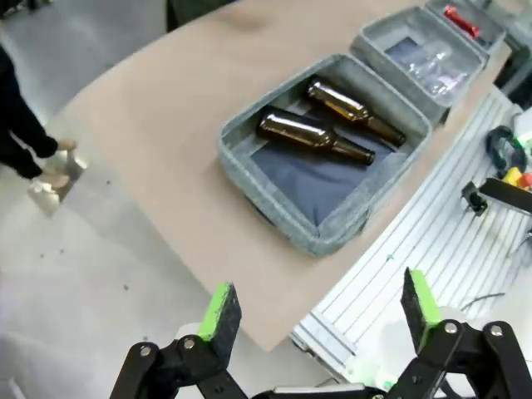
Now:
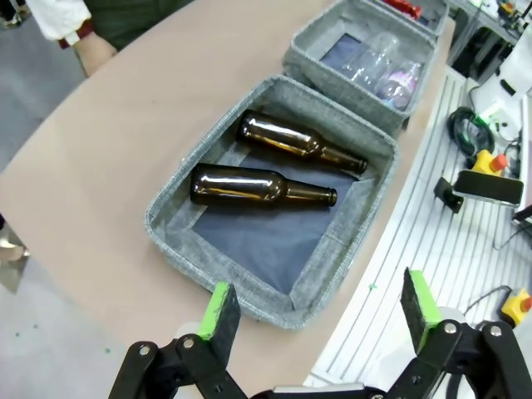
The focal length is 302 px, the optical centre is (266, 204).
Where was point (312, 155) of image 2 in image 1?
[361, 122]
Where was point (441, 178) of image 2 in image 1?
[471, 182]
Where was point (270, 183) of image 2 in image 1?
[322, 133]
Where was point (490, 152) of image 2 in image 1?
[521, 171]
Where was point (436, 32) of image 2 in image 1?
[488, 51]
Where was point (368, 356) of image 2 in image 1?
[373, 319]
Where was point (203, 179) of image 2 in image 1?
[269, 117]
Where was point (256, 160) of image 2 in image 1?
[314, 116]
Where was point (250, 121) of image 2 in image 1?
[315, 84]
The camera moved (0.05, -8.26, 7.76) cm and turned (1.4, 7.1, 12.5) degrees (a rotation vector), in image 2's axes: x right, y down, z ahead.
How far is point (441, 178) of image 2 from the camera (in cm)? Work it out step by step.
Same point in image 1: (471, 182)
Lens distortion: too large to triangulate
Depth by eye ≈ 64.3 cm
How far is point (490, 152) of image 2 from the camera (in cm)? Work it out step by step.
Same point in image 1: (521, 171)
Lens distortion: too large to triangulate
Depth by eye ≈ 67.4 cm
